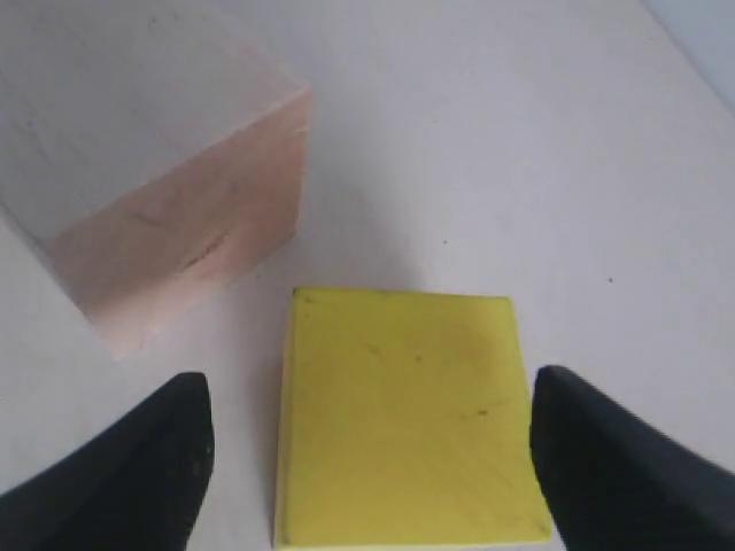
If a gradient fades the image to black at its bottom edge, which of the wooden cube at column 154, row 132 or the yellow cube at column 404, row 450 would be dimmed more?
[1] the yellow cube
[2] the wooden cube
1
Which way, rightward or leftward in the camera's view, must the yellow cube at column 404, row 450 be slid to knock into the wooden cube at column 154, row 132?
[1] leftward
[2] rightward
1
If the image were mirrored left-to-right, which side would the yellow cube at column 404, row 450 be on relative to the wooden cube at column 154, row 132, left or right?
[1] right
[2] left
2
